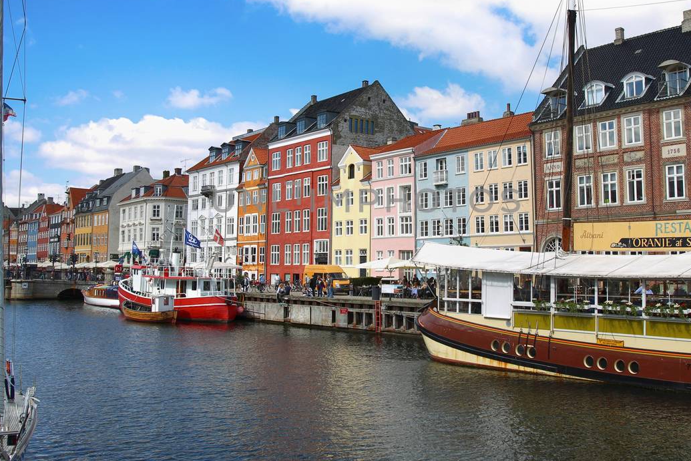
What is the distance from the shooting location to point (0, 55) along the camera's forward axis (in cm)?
1380

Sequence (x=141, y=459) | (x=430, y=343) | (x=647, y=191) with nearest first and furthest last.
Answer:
(x=141, y=459)
(x=430, y=343)
(x=647, y=191)

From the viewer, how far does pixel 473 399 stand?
2491cm

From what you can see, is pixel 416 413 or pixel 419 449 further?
pixel 416 413

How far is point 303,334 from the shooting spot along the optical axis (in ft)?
160

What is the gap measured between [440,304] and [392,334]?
13.6 m

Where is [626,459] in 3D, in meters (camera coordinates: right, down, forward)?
(6.96, 5.67, 17.67)

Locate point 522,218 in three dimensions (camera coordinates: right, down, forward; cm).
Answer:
(1233, -87, 4911)

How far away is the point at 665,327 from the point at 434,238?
1175 inches

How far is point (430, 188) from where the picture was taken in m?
56.1

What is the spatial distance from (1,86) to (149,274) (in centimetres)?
5084

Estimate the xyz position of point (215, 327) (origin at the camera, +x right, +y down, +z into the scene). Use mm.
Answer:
(-9730, 7243, 53861)

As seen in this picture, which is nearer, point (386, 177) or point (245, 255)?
point (386, 177)

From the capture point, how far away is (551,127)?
47.4 m

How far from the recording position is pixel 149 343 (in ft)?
141

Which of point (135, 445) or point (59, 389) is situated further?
point (59, 389)

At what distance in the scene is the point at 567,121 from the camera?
32569 mm

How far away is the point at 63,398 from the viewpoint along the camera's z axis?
25717mm

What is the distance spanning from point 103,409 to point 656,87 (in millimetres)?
36318

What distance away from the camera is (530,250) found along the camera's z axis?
1881 inches

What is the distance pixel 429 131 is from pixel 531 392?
43170mm

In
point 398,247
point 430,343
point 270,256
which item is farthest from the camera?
point 270,256

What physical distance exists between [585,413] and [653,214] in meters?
23.2
